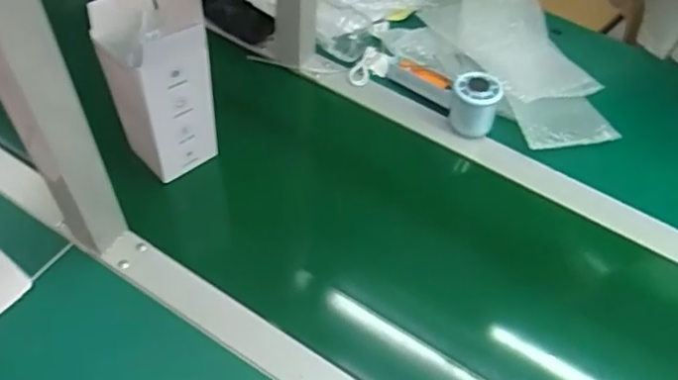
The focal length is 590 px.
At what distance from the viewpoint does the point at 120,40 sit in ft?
1.894

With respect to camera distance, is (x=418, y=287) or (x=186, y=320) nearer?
(x=186, y=320)

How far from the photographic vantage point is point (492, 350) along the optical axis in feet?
3.318

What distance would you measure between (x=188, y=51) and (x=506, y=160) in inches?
15.32

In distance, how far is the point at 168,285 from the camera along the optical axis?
1.937 feet

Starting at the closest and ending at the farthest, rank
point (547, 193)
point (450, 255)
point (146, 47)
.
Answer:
point (146, 47)
point (547, 193)
point (450, 255)

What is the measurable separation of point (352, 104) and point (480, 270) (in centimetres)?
39.6

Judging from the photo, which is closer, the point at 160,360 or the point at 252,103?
the point at 160,360

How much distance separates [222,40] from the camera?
79.6cm

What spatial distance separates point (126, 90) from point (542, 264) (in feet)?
2.285

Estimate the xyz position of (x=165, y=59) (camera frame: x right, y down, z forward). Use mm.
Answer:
(-160, -120, 547)

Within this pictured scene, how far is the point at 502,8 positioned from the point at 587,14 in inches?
20.19

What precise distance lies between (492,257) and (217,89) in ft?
1.688

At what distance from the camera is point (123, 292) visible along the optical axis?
58.5cm

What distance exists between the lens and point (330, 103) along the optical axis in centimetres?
78.1

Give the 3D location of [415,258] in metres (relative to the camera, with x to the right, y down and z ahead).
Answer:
(0.130, 0.116, 1.004)

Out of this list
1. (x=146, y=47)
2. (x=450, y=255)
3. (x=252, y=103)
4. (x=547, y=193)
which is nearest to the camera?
(x=146, y=47)

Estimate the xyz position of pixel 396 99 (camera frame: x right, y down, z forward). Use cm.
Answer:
(7.4, -11.6, 76.1)

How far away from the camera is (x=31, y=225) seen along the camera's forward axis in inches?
24.11

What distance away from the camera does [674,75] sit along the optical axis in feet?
2.883

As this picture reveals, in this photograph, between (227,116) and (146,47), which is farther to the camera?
(227,116)

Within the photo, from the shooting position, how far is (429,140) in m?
0.762

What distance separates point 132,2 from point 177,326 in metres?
0.312
